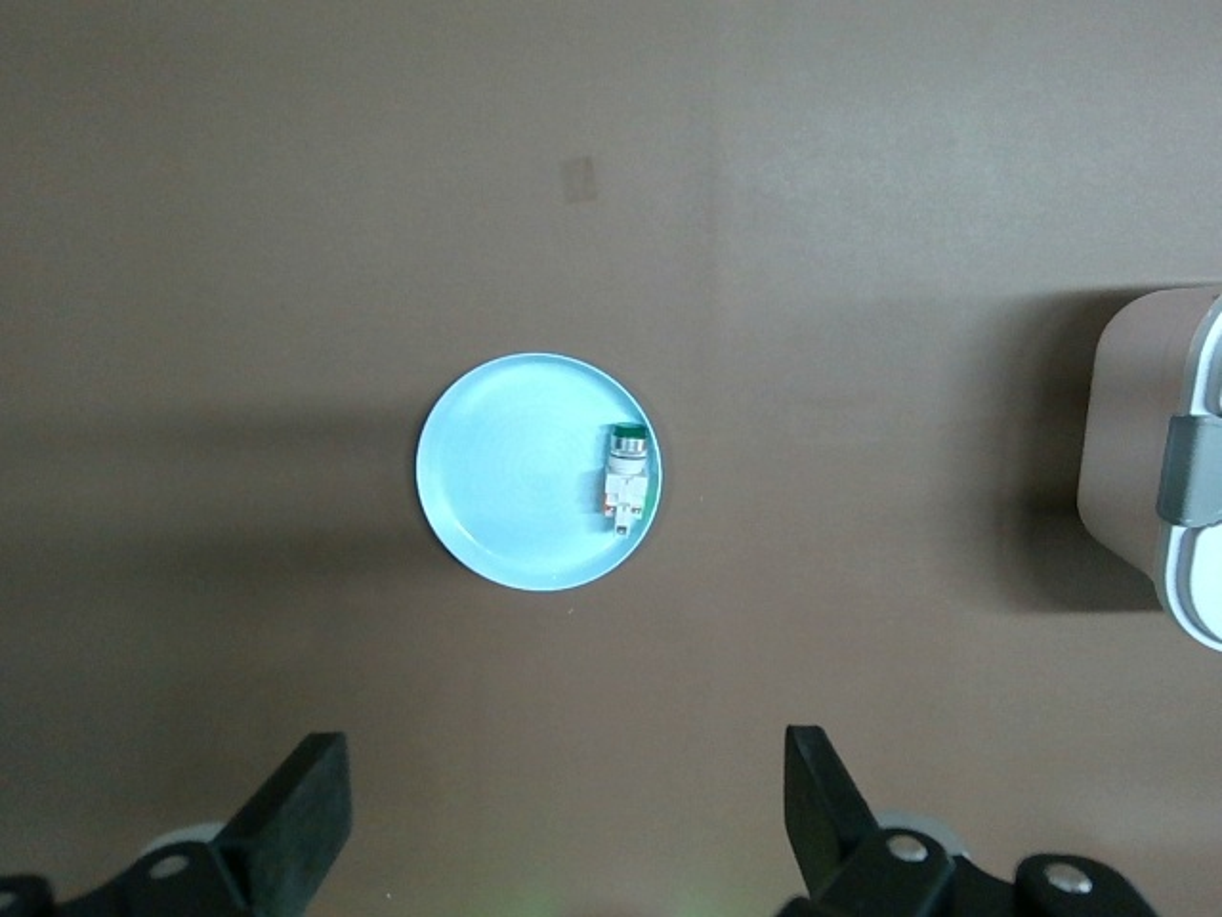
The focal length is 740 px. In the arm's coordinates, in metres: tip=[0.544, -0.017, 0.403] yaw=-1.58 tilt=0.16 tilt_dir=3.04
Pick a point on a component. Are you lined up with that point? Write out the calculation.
Component: pixel (627, 480)
Spot straight below the gripper: (610, 416)
Gap right in the image: about 0.011 m
Gap up in the image: about -0.042 m
Image right, in the arm's axes = (cos(yaw), sin(yaw)) = (cos(-1.58), sin(-1.58)) = (-0.009, -1.000)
Image up, in the arm's axes = (-sin(yaw), cos(yaw)) = (1.000, -0.009)
Move = gap right * image right + gap up * image up = 0.011 * (-0.009, -1.000) + (-0.042) * (1.000, -0.009) = (-0.042, -0.011) m
New position = tip + move = (0.544, -0.017) + (-0.042, -0.011) = (0.502, -0.028) m
Distance to move = sqrt((-0.042)^2 + (-0.011)^2) = 0.043 m
Lined up (within 0.02 m)? 0.043 >= 0.02, so no
